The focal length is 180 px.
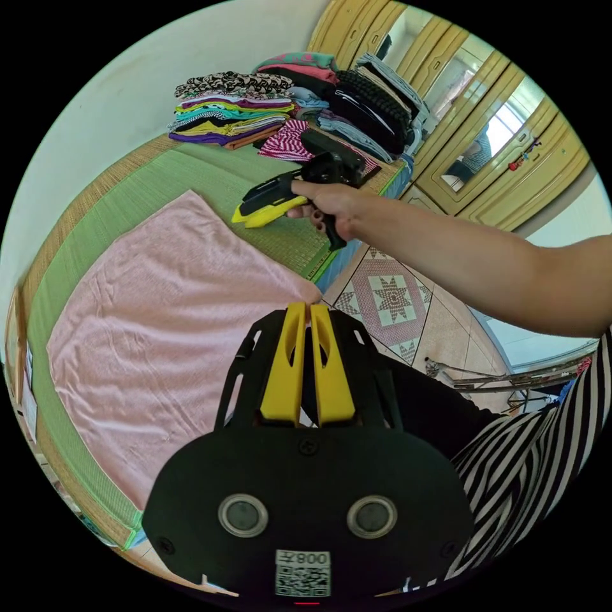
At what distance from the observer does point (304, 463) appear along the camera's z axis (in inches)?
1.68

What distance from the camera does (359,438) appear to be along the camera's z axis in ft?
0.16

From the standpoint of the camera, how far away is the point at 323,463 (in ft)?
0.14

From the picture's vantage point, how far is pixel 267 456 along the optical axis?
0.145 ft

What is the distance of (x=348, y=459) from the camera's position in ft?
0.14

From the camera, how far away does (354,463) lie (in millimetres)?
42

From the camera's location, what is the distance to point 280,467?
0.136 ft
